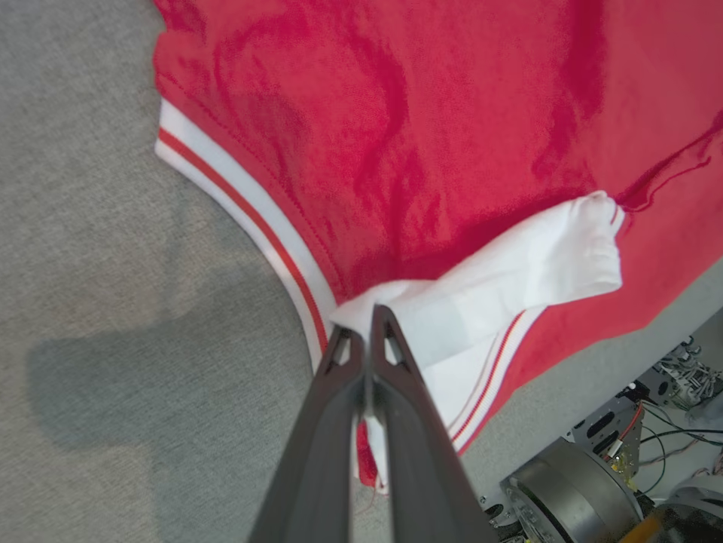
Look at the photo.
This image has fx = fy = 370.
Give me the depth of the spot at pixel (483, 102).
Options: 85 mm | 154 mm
154 mm
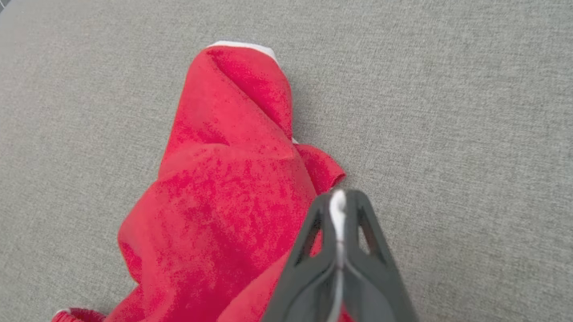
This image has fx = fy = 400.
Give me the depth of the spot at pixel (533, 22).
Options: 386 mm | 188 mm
188 mm
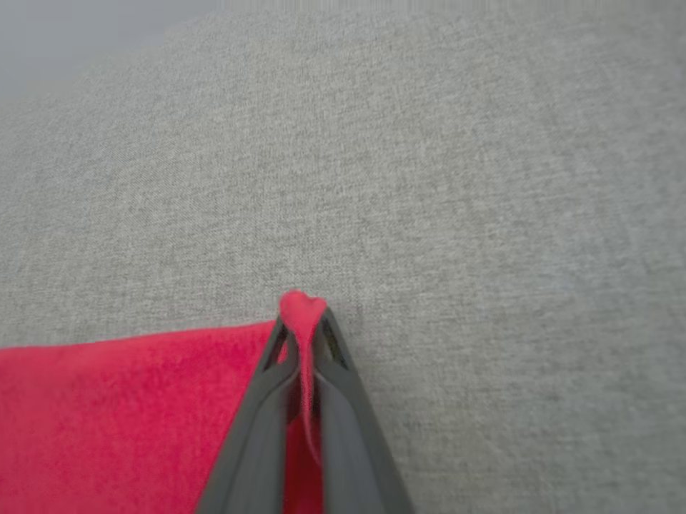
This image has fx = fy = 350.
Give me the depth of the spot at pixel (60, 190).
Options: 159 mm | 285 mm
159 mm
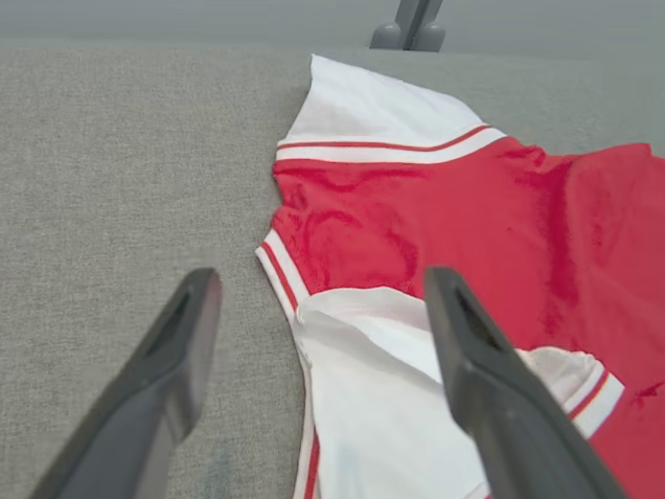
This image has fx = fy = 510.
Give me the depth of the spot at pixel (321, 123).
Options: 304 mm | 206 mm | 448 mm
304 mm
